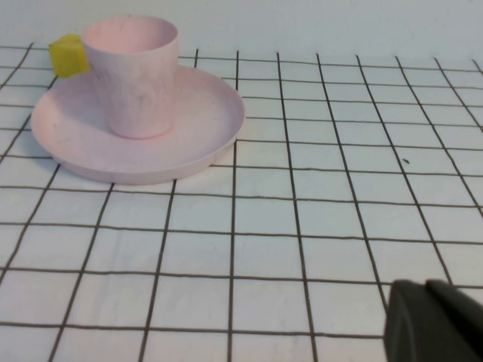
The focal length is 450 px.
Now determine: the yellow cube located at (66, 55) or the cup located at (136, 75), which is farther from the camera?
The yellow cube.

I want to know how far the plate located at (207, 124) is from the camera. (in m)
0.455m.

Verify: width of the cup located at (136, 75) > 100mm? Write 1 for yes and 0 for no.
0

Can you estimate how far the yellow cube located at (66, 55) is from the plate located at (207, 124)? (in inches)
7.0in.

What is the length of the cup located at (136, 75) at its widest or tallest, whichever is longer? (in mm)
108mm.

